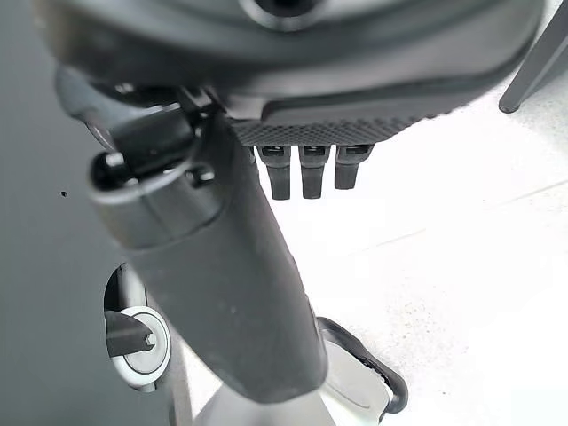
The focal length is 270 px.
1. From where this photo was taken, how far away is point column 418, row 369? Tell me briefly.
That's 0.419 meters.
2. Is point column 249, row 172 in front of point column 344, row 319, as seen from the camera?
Yes.
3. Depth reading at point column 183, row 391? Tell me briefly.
0.448 meters from the camera.
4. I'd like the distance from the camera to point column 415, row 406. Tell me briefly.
Around 0.409 meters.
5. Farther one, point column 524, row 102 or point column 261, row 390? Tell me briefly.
Point column 524, row 102 is more distant.
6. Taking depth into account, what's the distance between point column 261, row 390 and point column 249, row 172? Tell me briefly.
It's about 0.075 meters.
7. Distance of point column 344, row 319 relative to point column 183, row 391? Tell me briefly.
Estimated: 0.300 meters.
